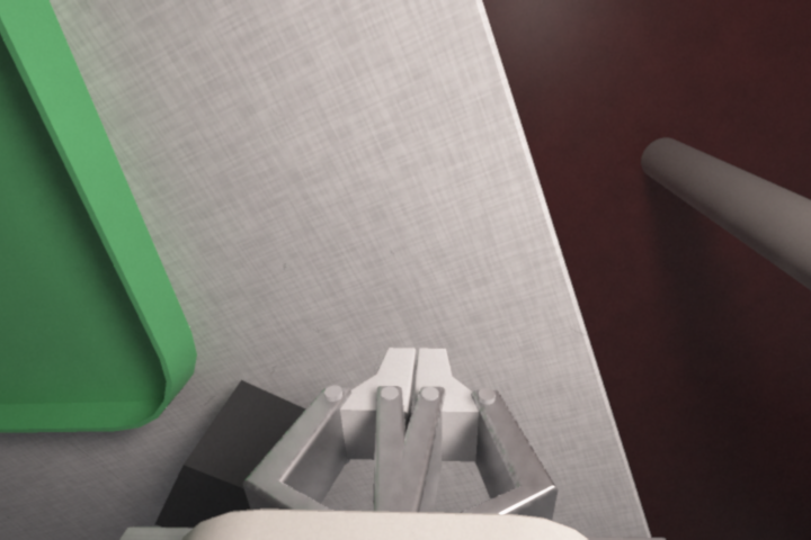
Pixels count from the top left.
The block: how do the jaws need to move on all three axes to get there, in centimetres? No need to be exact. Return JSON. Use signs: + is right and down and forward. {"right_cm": -9, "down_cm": 7, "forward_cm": 2}
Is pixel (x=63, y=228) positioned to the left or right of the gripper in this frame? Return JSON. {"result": "left"}
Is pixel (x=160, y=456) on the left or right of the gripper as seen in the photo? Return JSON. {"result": "left"}
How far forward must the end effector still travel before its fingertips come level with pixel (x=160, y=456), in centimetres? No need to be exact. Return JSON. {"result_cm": 7}
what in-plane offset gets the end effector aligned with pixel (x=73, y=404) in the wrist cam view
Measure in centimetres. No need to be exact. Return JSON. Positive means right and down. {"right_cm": -20, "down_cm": 8}
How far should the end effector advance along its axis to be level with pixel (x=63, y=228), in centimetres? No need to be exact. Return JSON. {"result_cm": 6}
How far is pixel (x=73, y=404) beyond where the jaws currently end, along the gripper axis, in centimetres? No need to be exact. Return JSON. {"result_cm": 6}
